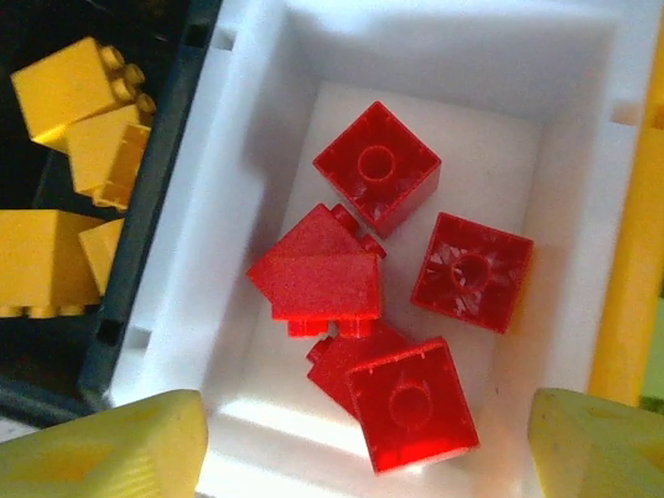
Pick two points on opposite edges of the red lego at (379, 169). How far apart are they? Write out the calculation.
Actual size ≈ 3.2 cm
Endpoints: (347, 200), (415, 136)
Size in the image = √((415 − 347)² + (200 − 136)²) = 93 px
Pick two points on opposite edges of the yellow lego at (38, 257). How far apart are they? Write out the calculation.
Actual size ≈ 4.3 cm
Endpoints: (36, 317), (41, 209)
Size in the image = √((41 − 36)² + (317 − 209)²) = 108 px
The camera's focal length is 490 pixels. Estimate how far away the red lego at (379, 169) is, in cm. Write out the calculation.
Depth = focal length × actual size ÷ size in the image = 490 × 3.2 ÷ 93 = 16.9 cm
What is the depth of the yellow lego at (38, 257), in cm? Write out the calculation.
Depth = focal length × actual size ÷ size in the image = 490 × 4.3 ÷ 108 = 19.5 cm
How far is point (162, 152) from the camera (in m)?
0.139
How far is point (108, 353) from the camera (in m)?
0.133
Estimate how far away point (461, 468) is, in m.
0.182
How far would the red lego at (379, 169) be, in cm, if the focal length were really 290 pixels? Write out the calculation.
Depth = focal length × actual size ÷ size in the image = 290 × 3.2 ÷ 93 = 10.0 cm
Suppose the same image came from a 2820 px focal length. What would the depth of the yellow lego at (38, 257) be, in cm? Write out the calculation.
Depth = focal length × actual size ÷ size in the image = 2820 × 4.3 ÷ 108 = 112.3 cm
